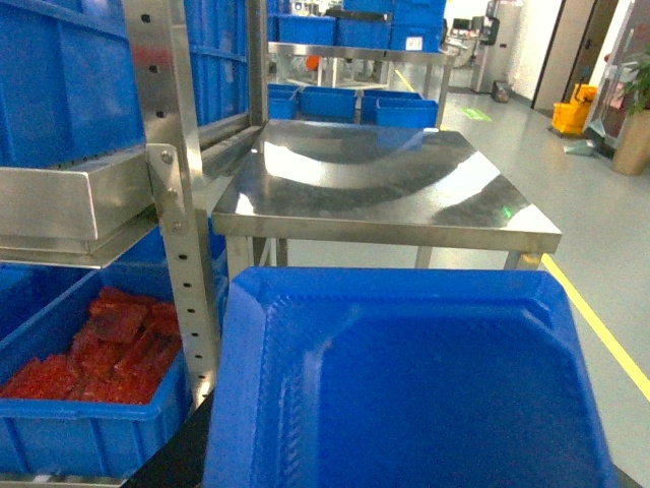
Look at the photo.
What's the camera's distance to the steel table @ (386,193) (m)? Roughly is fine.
0.74 m
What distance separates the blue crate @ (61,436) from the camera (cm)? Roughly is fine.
65 cm
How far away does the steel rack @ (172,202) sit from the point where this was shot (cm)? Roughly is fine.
53 cm
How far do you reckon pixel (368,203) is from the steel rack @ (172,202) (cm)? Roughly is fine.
32 cm
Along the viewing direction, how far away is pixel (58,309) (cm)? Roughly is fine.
89 cm
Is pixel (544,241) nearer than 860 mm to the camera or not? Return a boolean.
true
